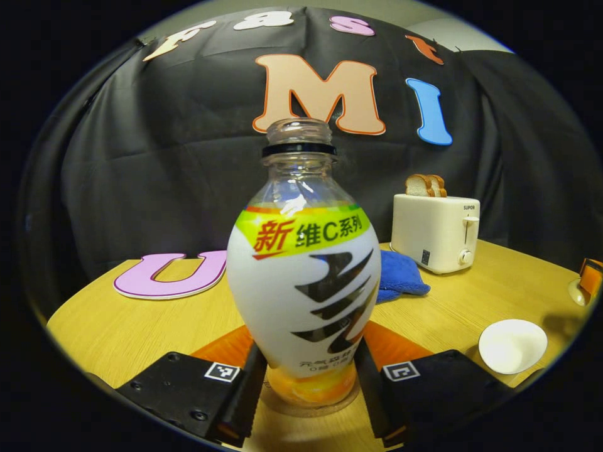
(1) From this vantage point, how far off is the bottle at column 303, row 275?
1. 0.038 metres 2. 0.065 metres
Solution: 2.
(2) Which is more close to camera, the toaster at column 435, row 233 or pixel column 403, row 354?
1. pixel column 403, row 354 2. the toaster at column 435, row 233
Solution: 1.
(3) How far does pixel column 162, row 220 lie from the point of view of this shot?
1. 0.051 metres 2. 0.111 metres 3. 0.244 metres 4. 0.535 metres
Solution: 4.
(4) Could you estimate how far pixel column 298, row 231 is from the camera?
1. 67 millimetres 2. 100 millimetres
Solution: 1.
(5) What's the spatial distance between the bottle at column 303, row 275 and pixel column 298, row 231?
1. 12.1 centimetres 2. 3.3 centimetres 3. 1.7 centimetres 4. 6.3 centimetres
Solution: 3.
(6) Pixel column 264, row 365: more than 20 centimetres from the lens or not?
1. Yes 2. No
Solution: 2.
